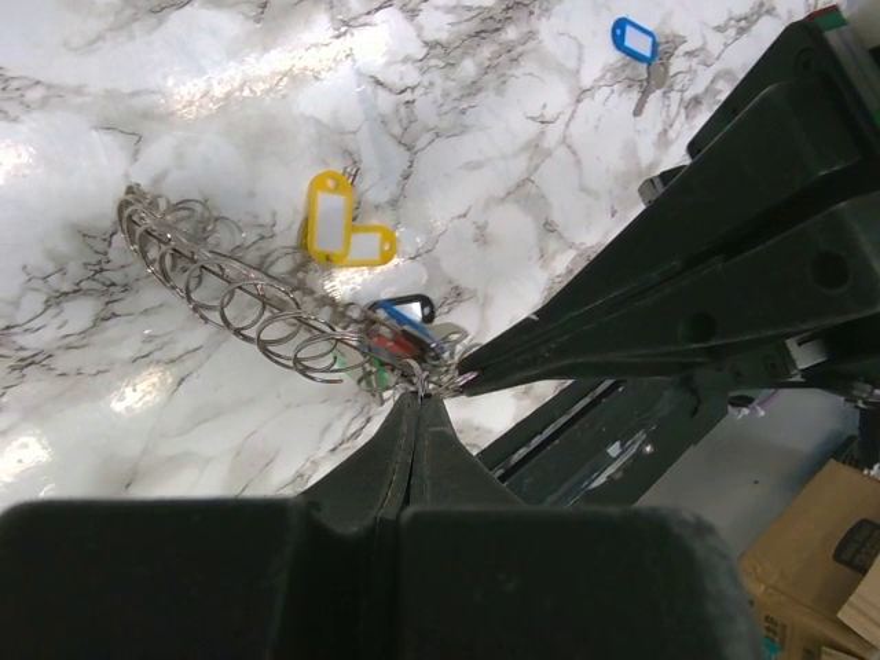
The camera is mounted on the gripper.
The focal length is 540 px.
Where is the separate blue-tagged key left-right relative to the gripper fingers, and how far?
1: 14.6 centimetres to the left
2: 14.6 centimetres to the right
2
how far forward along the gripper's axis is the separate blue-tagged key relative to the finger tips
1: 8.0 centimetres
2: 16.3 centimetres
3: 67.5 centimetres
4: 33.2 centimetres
4
